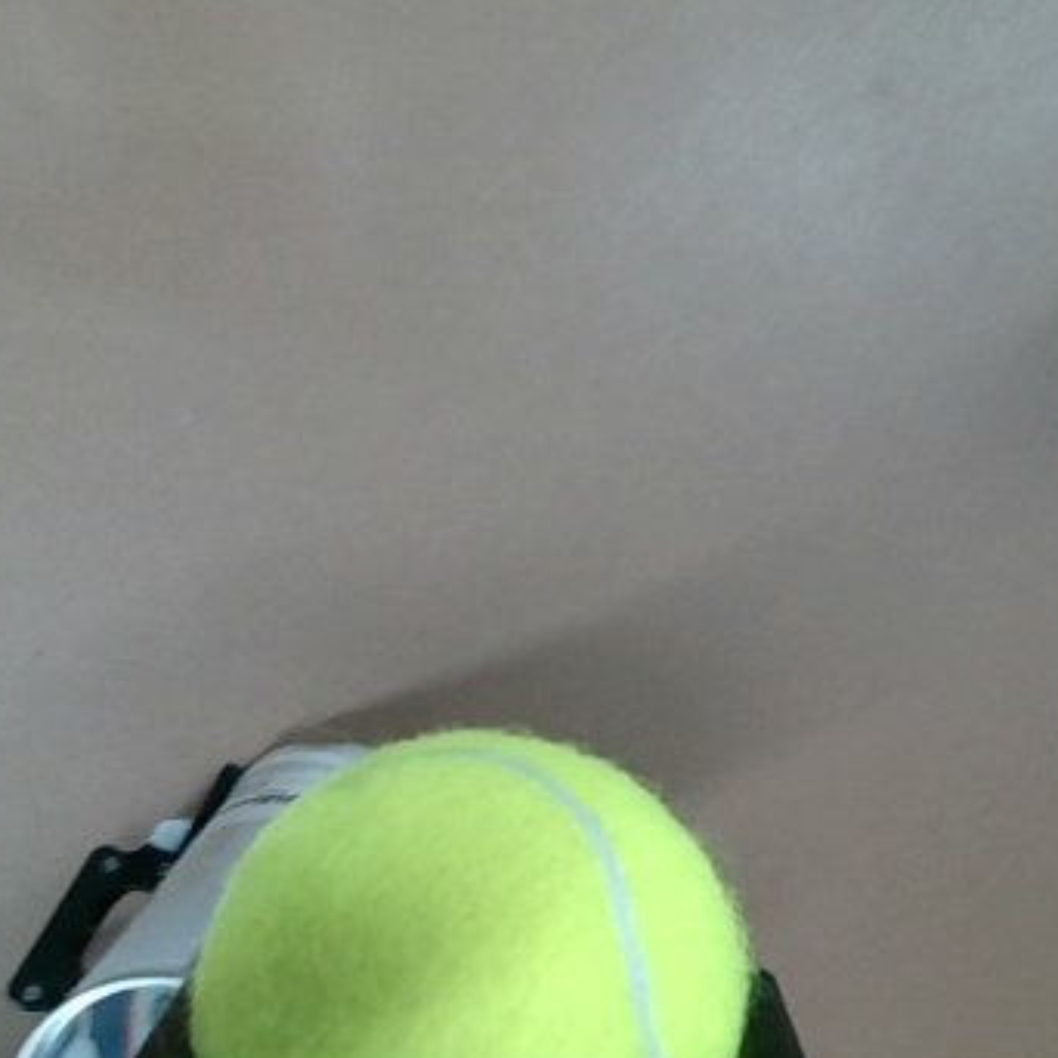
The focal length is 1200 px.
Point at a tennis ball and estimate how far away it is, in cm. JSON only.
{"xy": [471, 976], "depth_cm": 11.7}
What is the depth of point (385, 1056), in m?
0.116
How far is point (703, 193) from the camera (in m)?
0.438
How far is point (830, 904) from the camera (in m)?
0.480
